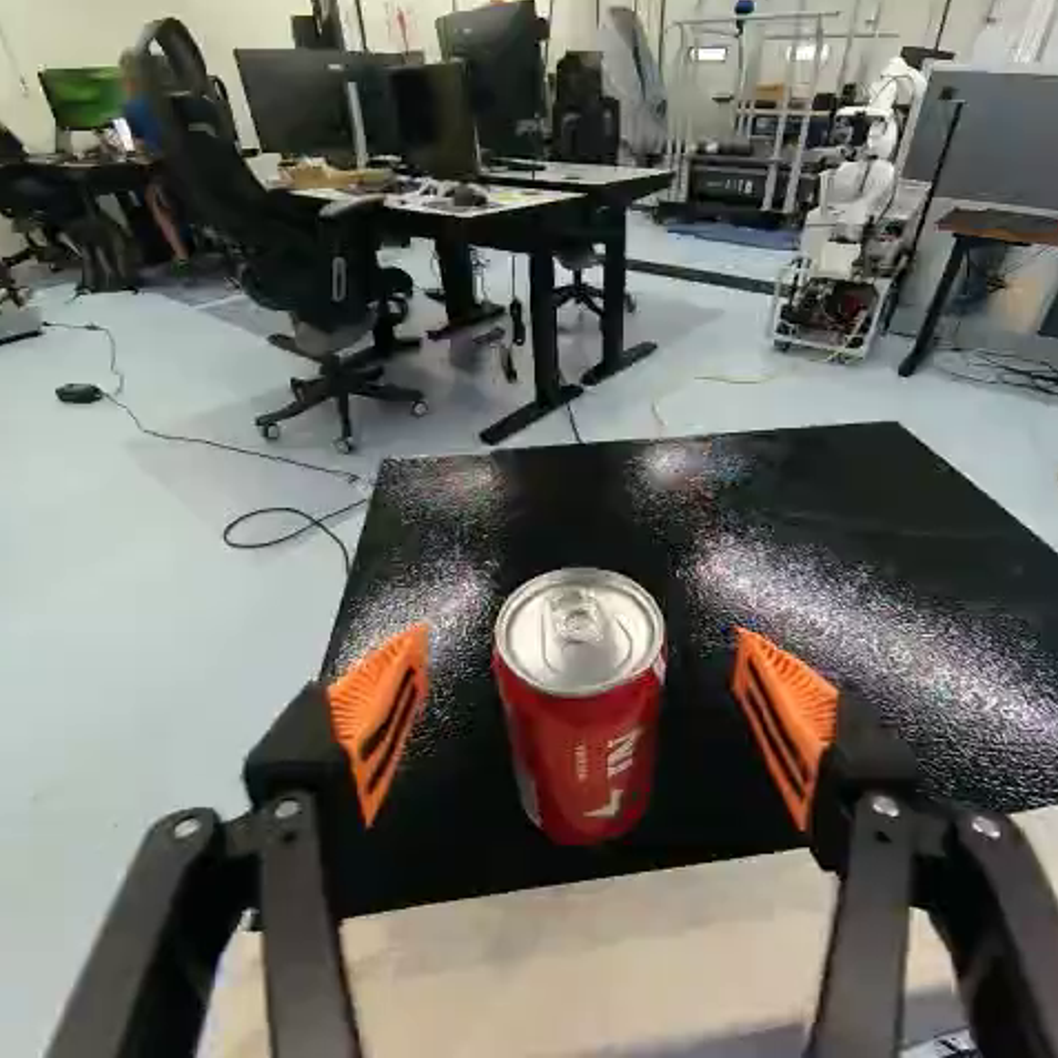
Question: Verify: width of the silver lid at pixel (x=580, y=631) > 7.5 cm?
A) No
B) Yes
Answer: A)

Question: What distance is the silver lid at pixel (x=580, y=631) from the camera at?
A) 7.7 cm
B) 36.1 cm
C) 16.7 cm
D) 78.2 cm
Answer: C)

